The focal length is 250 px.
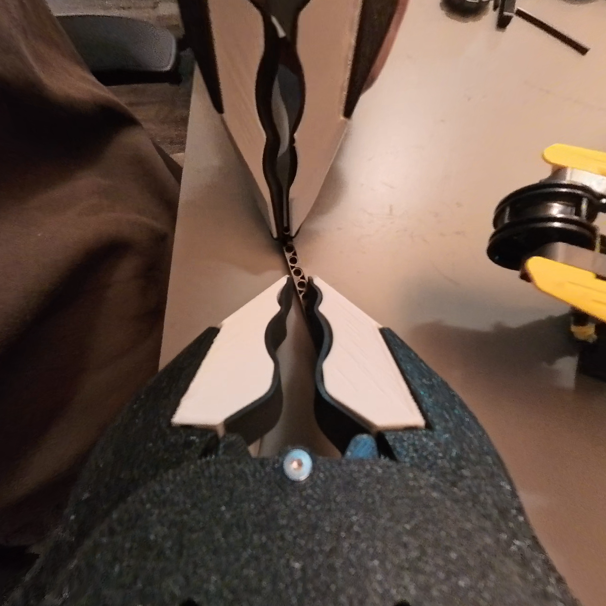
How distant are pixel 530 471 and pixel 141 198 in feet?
0.971

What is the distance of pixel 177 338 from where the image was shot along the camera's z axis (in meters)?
0.152

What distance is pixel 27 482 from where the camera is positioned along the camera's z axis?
14.0 cm

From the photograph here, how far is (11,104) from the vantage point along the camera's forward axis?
0.127 metres

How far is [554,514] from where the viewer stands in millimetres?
129

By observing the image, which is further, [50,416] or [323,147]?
[50,416]

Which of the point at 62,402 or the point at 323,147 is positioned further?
the point at 62,402

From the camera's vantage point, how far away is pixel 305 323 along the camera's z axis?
15.3 cm

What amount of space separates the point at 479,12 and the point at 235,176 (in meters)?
0.246

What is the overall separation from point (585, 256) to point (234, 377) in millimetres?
119

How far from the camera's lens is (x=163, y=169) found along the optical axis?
21.0 centimetres

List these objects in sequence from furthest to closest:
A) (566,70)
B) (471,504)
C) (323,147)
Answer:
(566,70) → (323,147) → (471,504)

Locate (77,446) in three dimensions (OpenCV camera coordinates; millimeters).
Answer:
(-133, 85, 150)

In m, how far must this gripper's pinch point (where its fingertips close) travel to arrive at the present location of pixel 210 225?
0.073

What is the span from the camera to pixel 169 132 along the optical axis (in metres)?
1.095

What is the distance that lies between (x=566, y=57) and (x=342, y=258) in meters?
0.243

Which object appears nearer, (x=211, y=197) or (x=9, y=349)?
(x=9, y=349)

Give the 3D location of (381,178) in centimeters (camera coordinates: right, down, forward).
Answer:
(5.4, -8.6, 17.6)

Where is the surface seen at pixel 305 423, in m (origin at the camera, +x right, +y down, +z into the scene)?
(0.001, 0.066, 0.140)

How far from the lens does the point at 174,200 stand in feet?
0.688

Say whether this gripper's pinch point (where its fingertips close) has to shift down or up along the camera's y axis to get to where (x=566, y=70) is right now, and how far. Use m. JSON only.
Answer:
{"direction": "up", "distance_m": 0.163}

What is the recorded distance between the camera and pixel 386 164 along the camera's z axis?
0.178 meters

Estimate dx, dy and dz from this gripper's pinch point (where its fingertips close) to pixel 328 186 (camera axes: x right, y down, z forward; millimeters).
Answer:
(17, -66, 22)

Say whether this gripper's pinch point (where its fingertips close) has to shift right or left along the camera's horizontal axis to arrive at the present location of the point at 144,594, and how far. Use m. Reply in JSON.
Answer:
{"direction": "left", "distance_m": 0.023}

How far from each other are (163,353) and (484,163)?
24.5cm

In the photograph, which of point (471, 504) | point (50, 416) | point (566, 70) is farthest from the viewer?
point (566, 70)

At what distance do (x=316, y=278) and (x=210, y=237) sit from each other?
8.3 cm
